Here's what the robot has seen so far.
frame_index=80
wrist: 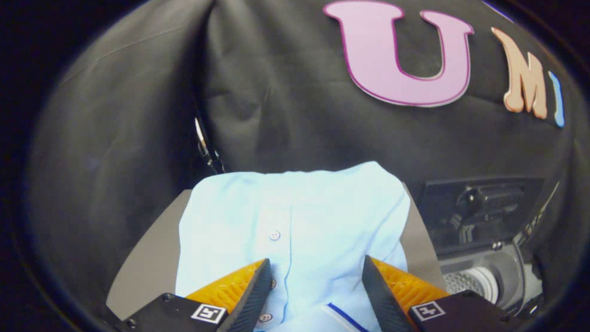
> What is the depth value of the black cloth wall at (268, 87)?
about 38.7 centimeters
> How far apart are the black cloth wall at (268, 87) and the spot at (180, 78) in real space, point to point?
about 19.6 centimeters
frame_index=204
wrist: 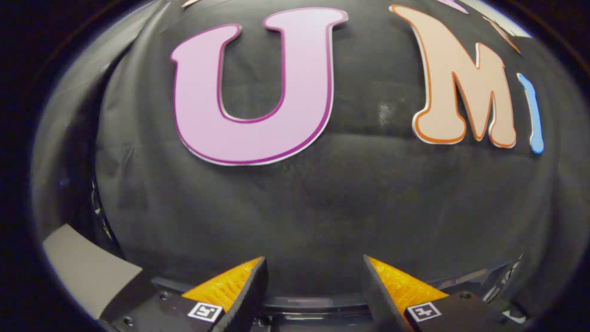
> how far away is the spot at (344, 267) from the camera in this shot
about 29.8 centimeters
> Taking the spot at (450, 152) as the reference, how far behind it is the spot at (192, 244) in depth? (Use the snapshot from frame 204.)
about 11.8 centimeters
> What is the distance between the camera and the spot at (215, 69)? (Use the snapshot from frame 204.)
about 25.9 centimeters
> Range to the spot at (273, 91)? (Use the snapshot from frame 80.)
about 39.1 centimeters
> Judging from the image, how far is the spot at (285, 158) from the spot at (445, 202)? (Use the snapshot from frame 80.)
about 36.6 centimeters
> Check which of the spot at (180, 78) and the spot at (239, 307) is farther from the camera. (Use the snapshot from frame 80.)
the spot at (180, 78)
